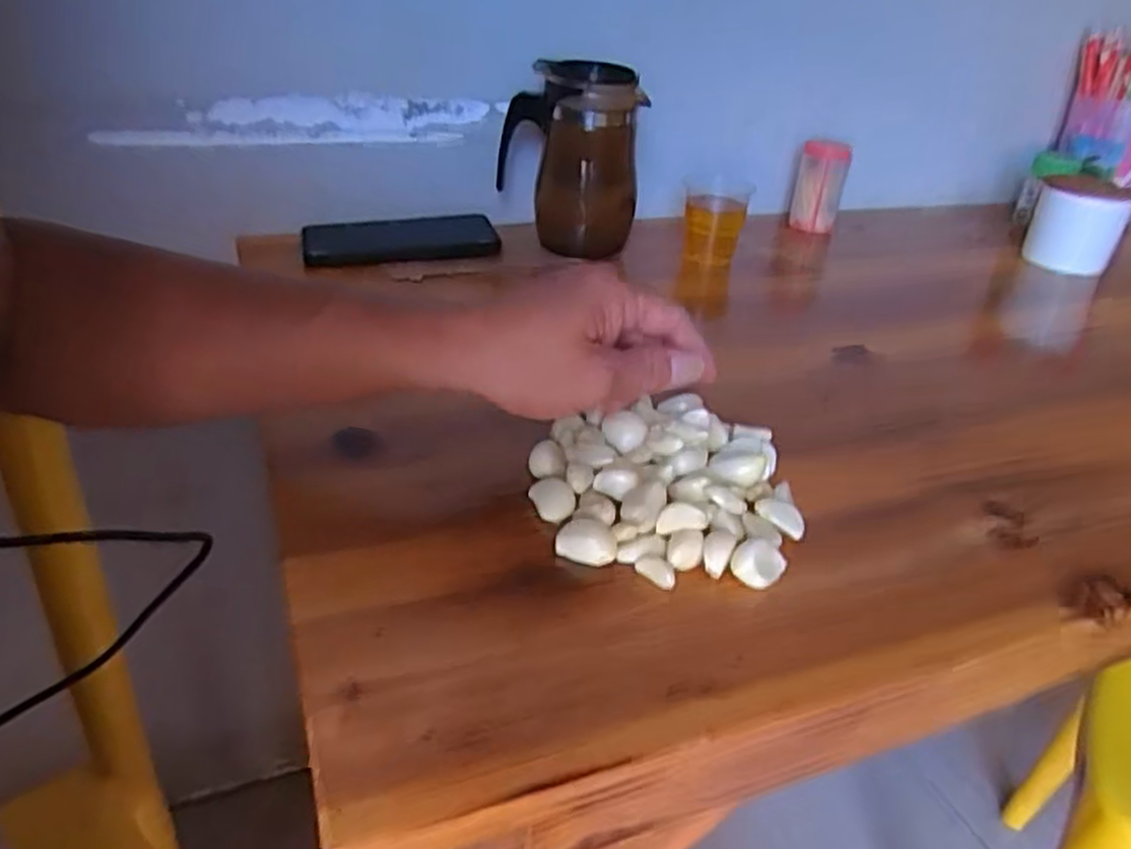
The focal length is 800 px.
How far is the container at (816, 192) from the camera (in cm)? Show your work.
Edges: (829, 139), (806, 233)
Physical size ≈ 10.2 cm
Size in the image = √((829 − 806)² + (233 − 139)²) = 97 px
Depth = focal length × physical size / size in the image = 800 × 10.2 / 97 = 84.1 cm
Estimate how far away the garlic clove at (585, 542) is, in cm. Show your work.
Edges: (554, 542), (617, 542)
Physical size ≈ 3.0 cm
Size in the image = 617 − 554 = 63 px
Depth = focal length × physical size / size in the image = 800 × 3.0 / 63 = 38.1 cm
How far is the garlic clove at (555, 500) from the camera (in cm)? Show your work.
Edges: (528, 496), (576, 496)
Physical size ≈ 2.4 cm
Size in the image = 576 − 528 = 48 px
Depth = focal length × physical size / size in the image = 800 × 2.4 / 48 = 40.0 cm
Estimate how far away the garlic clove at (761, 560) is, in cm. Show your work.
Edges: (729, 564), (786, 564)
Physical size ≈ 2.7 cm
Size in the image = 786 − 729 = 57 px
Depth = focal length × physical size / size in the image = 800 × 2.7 / 57 = 37.9 cm
